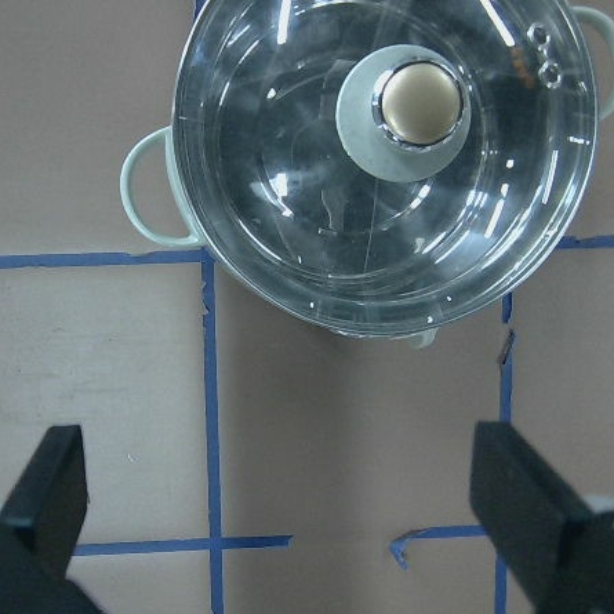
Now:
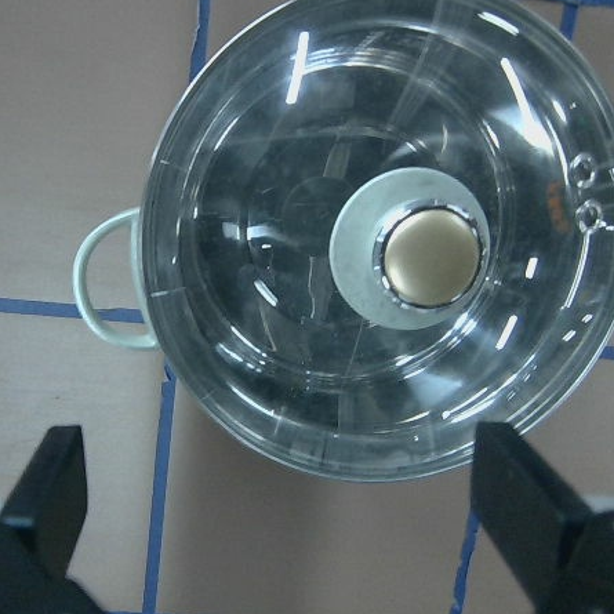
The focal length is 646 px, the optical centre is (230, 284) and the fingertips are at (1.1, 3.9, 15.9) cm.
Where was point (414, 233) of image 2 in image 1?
[402, 83]
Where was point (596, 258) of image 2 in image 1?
[567, 113]
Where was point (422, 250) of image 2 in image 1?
[411, 95]
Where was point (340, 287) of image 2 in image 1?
[349, 152]
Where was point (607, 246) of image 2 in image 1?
[574, 102]
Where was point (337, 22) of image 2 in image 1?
out of view
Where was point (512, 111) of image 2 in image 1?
[473, 3]
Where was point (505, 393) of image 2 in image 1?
[509, 247]
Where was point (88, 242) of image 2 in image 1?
[130, 158]
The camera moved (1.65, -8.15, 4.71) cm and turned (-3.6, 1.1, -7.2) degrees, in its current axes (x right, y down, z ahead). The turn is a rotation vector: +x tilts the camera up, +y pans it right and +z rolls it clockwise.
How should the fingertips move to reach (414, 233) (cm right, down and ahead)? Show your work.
Match in image 1: (402, 83)
Lens distortion: small
Without the rotation = (402, 83) rotated by (3.6, -1.1, 7.2) degrees = (419, 62)
Disparity in y = 62 − 233 = -171 px
Pixels from centre = 62 − 284 = -222 px
Depth = (focal length × move down − pixels from centre × move ahead) / disparity = (646 × (-8.15) − (-222) × 4.71) / (-171) = (-5264.9 − (-1045.62)) / (-171) = -4219.28 / (-171) = 24.7 cm
Right of the camera = (x − centre x) × depth / focal length = (414 − 230) × 24.7 / 646 = 7.0 cm
Down from the camera = (y − centre y) × depth / focal length = (233 − 284) × 24.7 / 646 = -2.0 cm
From the fingertips = (right, down, depth) − fingertips = (7.0, -2.0, 24.7) − (1.1, 3.9, 15.9) = (5.9, -5.9, 8.8) cm
Would closing now pinch that exact spot? no
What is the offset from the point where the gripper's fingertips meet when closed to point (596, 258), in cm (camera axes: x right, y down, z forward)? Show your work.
Match in image 1: (567, 113)
Lens distortion: small
Without the rotation = (567, 113) rotated by (3.6, -1.1, 7.2) degrees = (578, 114)
Disparity in y = 114 − 258 = -144 px
Pixels from centre = 114 − 284 = -170 px
Depth = (focal length × move down − pixels from centre × move ahead) / disparity = (646 × (-8.15) − (-170) × 4.71) / (-144) = (-5264.9 − (-800.7)) / (-144) = -4464.2 / (-144) = 31.0 cm
Right of the camera = (x − centre x) × depth / focal length = (596 − 230) × 31.0 / 646 = 17.6 cm
Down from the camera = (y − centre y) × depth / focal length = (258 − 284) × 31.0 / 646 = -1.2 cm
From the fingertips = (right, down, depth) − fingertips = (17.6, -1.2, 31.0) − (1.1, 3.9, 15.9) = (16.5, -5.1, 15.1) cm
Would closing now pinch that exact spot? no
